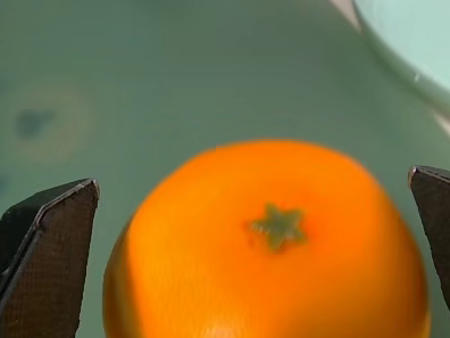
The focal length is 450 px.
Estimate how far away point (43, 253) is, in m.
0.07
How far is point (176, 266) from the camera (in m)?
0.08
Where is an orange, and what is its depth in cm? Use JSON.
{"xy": [265, 297], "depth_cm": 7.6}
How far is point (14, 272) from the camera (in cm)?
6.3
